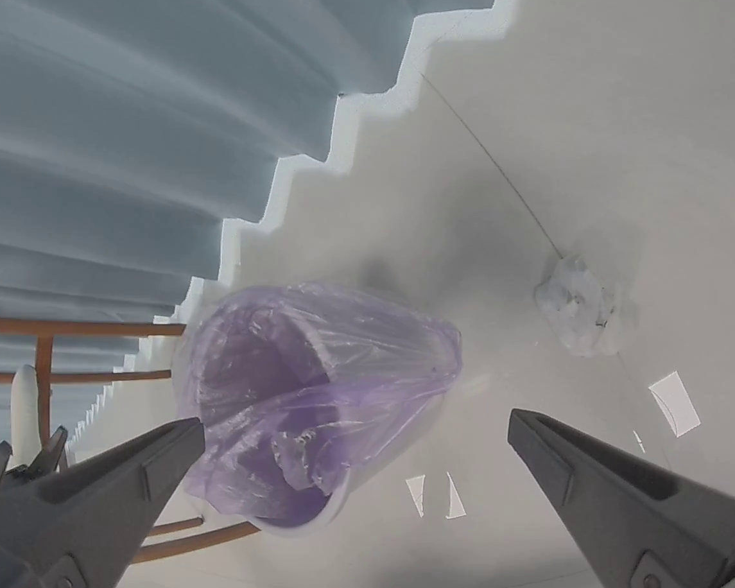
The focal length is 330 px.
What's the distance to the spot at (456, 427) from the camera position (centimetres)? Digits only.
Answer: 43
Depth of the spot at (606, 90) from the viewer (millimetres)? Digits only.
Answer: 318
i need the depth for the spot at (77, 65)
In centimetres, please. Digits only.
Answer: 30
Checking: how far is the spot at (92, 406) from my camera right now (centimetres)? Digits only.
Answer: 130
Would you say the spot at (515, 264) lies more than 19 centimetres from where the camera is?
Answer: Yes.
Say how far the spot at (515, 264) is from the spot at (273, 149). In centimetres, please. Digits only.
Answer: 48
